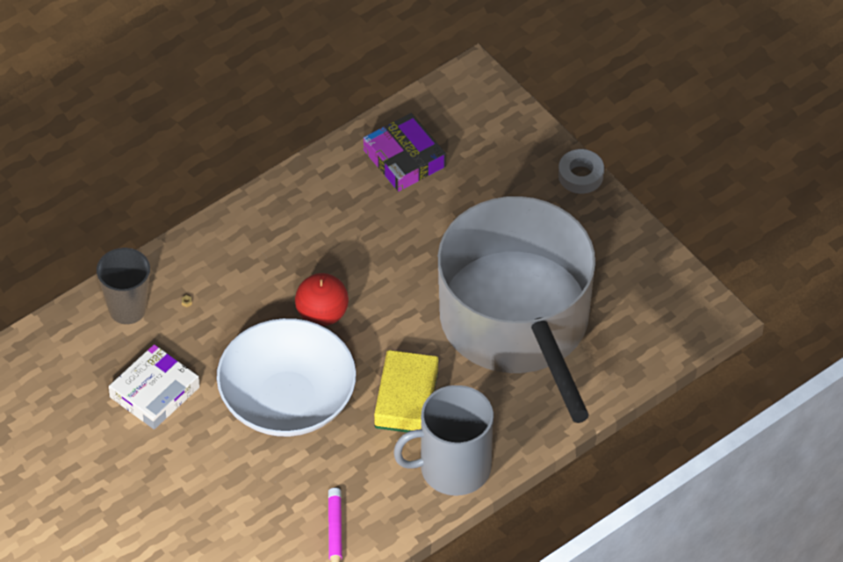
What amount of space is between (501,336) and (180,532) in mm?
475

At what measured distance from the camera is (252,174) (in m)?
5.720

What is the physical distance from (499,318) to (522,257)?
10.2 cm

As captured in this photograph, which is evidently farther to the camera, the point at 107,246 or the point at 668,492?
the point at 107,246

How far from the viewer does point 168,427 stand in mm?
4712

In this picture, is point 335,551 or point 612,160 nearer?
point 335,551

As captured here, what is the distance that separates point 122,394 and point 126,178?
1052 millimetres

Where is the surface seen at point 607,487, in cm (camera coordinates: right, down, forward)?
(26.9, 29.9, 538.6)

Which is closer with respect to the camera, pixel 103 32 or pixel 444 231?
pixel 444 231

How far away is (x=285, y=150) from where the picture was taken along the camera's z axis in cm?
574.7

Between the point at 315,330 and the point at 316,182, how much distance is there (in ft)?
0.893

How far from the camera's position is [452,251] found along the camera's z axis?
4.800 m

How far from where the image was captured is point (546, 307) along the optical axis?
4818 millimetres

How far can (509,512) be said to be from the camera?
211.03 inches

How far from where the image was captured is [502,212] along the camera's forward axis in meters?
4.803

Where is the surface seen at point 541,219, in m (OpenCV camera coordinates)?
(0.155, -0.080, 4.806)

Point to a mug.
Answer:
[453,441]

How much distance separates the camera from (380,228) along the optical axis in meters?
4.897
